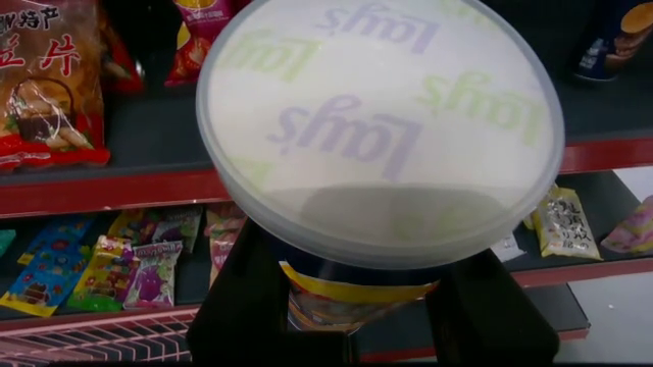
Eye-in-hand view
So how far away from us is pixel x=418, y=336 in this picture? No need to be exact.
About 104 centimeters.
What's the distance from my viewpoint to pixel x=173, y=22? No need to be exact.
About 53 centimeters.
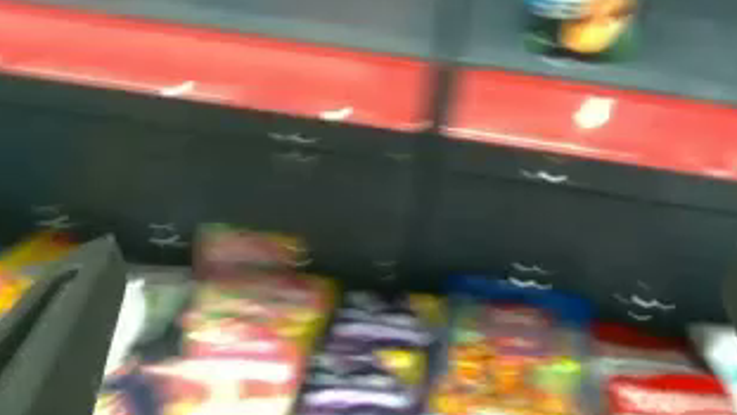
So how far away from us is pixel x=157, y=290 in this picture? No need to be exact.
About 87 centimeters.
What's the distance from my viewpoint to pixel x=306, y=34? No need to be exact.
About 48 centimeters.
